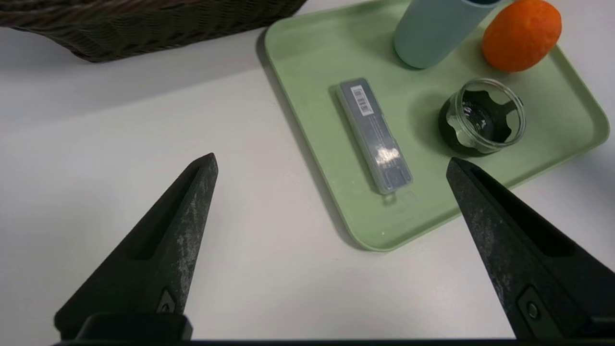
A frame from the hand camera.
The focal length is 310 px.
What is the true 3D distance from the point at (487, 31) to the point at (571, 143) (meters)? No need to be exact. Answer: I get 0.17 meters.
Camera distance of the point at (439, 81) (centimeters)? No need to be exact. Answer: The depth is 37 centimeters.
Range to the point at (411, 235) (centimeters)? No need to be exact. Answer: 31 centimeters.
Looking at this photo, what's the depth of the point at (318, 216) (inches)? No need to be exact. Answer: Somewhere near 12 inches.
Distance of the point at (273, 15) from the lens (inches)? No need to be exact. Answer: Somewhere near 13 inches.
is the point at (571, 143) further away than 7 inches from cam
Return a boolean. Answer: True
